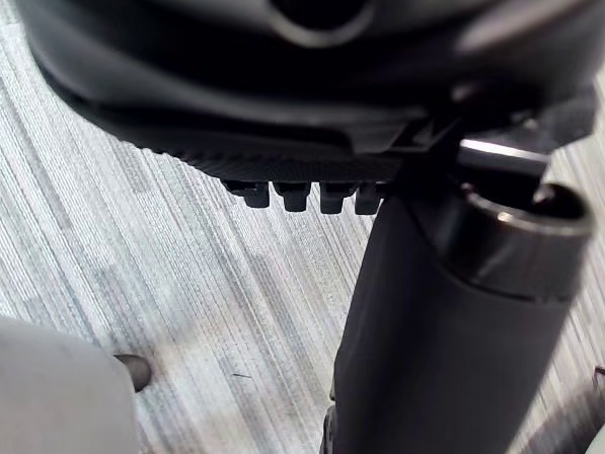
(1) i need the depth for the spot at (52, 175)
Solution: Somewhere near 50.3 centimetres.
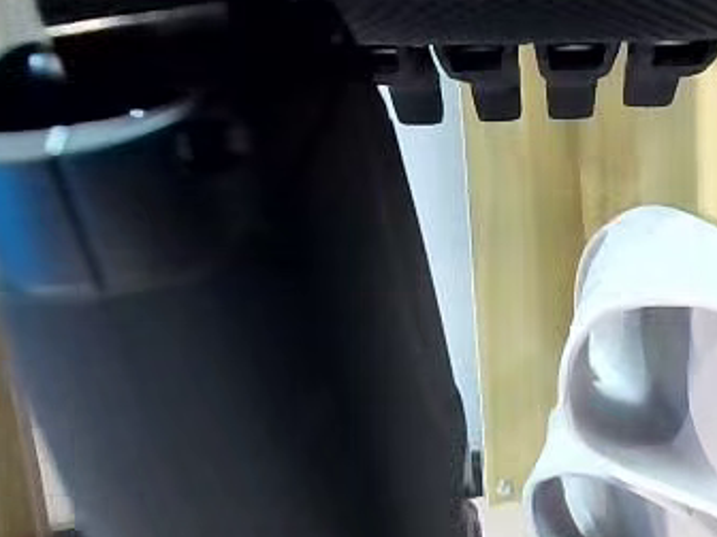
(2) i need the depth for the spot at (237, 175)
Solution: Somewhere near 5.0 centimetres.
